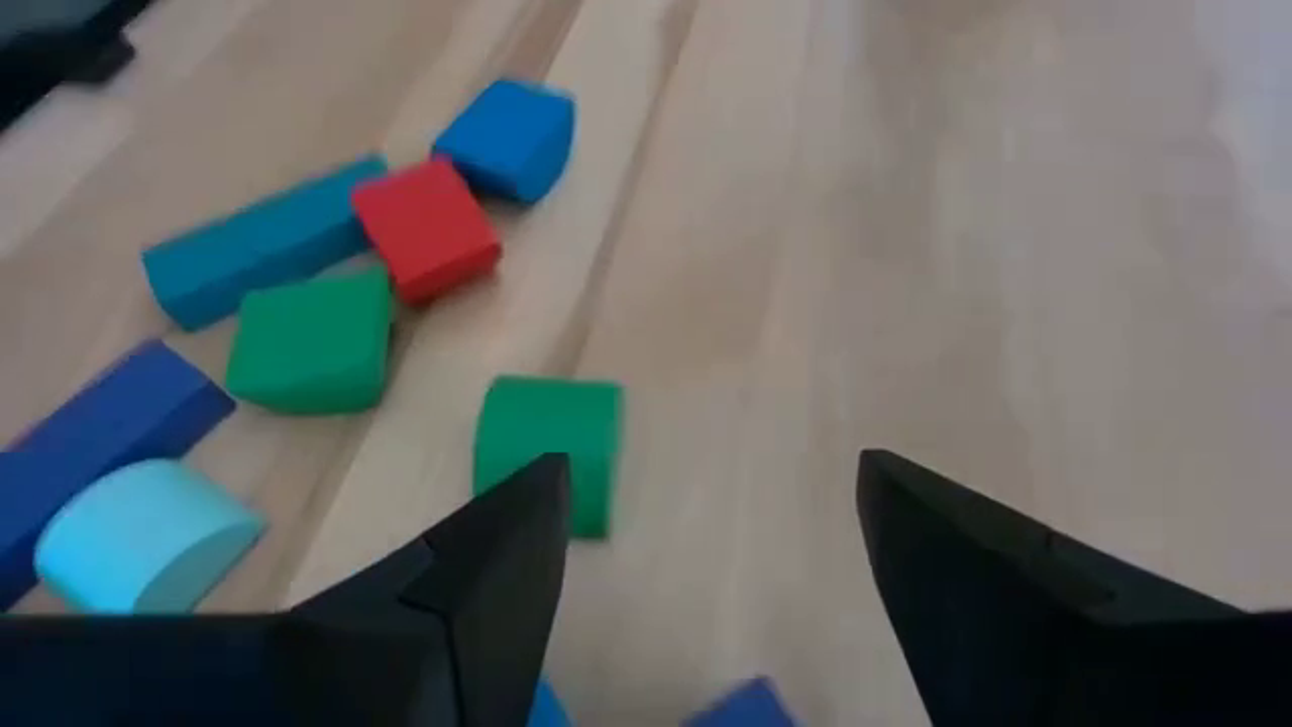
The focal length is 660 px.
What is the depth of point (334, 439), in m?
0.17
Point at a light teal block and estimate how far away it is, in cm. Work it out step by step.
Location: (142, 544)
Edges: (89, 489), (200, 595)
Size in the image = √((200 − 89)² + (595 − 489)²) = 153 px
True size ≈ 3.3 cm
Depth = focal length × true size ÷ size in the image = 660 × 3.3 ÷ 153 = 14.2 cm
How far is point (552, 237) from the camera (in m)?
0.20
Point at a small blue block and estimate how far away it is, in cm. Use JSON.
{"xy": [263, 249], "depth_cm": 18.3}
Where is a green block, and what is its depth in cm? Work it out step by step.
Location: (307, 360)
Edges: (235, 341), (388, 341)
Size in the image = 388 − 235 = 153 px
True size ≈ 3.8 cm
Depth = focal length × true size ÷ size in the image = 660 × 3.8 ÷ 153 = 16.4 cm
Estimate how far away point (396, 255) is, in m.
0.17
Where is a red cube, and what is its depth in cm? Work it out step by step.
Location: (418, 211)
Edges: (379, 252), (478, 202)
Size in the image = √((478 − 379)² + (252 − 202)²) = 111 px
True size ≈ 3.0 cm
Depth = focal length × true size ÷ size in the image = 660 × 3.0 ÷ 111 = 17.8 cm
